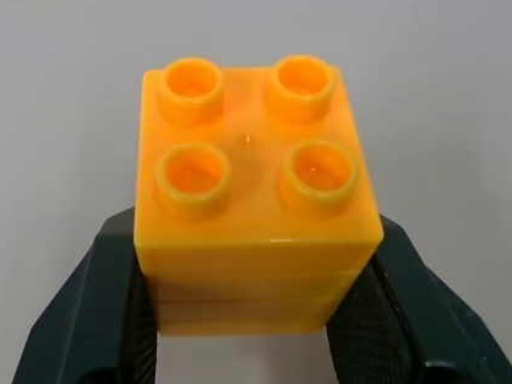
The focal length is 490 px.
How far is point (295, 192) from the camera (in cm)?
6.3
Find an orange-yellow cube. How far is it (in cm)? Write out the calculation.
Position in the image: (256, 207)
Edges: (137, 193), (372, 191)
Size in pixels = sqrt((372 - 137)^2 + (193 - 191)^2) = 235 px
Actual size ≈ 3.3 cm
Distance = focal length * actual size / size in pixels = 490 * 3.3 / 235 = 6.9 cm
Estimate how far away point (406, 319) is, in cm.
6.1
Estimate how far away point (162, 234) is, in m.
0.064
